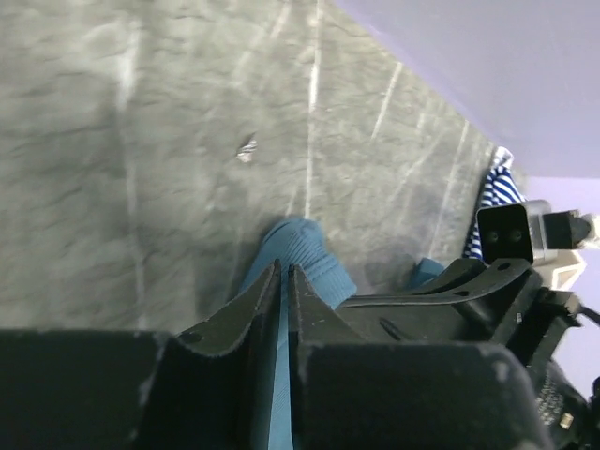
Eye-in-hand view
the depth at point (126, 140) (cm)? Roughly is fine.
13 centimeters
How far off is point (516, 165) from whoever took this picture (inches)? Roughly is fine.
21 inches
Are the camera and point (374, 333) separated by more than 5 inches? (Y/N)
Y
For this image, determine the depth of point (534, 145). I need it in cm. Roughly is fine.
44 centimeters
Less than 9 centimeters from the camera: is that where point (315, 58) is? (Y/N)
N
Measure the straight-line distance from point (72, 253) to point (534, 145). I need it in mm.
495 millimeters
